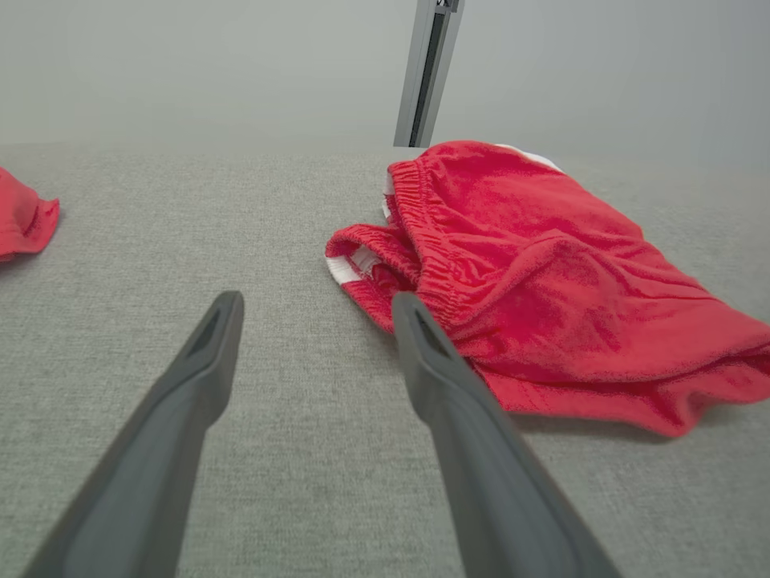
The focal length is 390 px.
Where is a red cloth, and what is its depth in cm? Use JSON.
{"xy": [597, 338], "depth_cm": 15.5}
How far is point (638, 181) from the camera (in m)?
0.355
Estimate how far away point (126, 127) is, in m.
0.662
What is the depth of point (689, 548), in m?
0.131
